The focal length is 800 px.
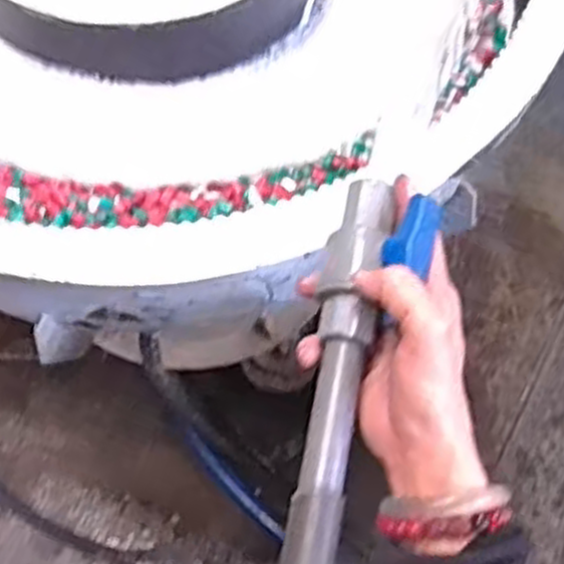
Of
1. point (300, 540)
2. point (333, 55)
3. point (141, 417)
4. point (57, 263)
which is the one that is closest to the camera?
point (300, 540)

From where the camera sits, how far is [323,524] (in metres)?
0.385

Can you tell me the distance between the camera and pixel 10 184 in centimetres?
81.9

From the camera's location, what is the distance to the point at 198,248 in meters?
0.691

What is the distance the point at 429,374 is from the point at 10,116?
2.018ft

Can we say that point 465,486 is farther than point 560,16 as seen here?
No

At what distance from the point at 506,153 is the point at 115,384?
0.973 metres

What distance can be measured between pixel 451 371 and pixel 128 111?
0.576 metres

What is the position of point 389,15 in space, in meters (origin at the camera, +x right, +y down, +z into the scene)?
(0.125, -0.310, 0.936)

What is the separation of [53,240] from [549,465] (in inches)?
41.87

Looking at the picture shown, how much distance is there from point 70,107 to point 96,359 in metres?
0.761

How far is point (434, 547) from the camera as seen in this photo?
38.6cm

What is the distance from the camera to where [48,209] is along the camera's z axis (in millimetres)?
815

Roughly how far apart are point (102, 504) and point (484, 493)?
115.6cm

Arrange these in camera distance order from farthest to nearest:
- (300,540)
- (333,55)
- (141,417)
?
(141,417) > (333,55) > (300,540)

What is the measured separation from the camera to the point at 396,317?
1.266 feet

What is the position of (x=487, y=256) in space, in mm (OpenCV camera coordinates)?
(420, -52, 1644)

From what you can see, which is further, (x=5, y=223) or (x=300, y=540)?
(x=5, y=223)

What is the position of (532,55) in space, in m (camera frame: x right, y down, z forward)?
(0.243, -0.220, 0.783)

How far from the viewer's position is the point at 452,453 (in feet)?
1.260

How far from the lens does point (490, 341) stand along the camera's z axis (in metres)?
1.574

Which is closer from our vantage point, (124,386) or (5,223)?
(5,223)

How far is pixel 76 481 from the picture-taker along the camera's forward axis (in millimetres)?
1447
